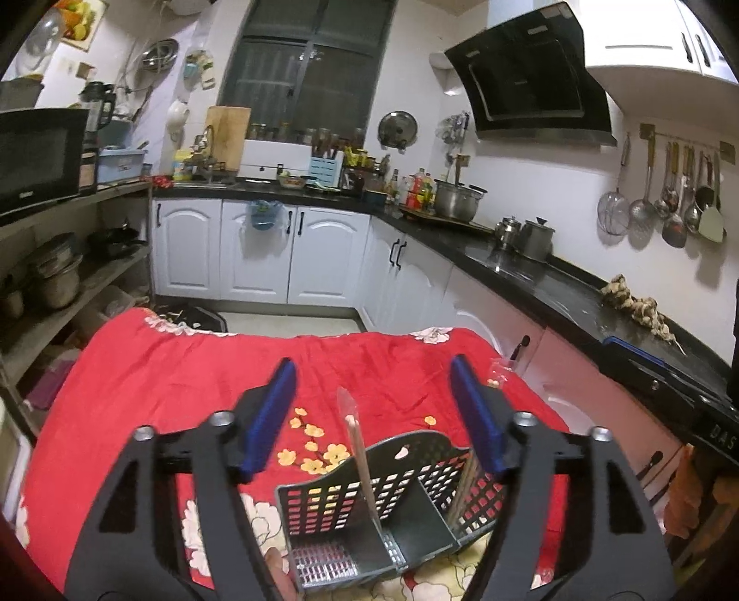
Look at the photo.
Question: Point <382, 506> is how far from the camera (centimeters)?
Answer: 20.2

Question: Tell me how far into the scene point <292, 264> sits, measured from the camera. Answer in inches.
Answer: 60.8

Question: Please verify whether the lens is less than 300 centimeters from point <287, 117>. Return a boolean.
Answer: true

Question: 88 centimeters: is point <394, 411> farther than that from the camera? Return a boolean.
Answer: false

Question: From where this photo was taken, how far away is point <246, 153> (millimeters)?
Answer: 1668

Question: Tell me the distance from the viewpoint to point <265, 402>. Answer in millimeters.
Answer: 82

